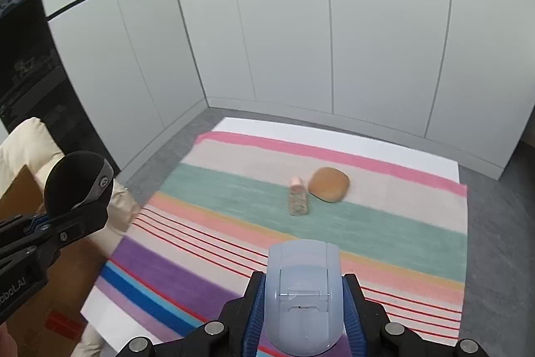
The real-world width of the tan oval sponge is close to 61 mm.
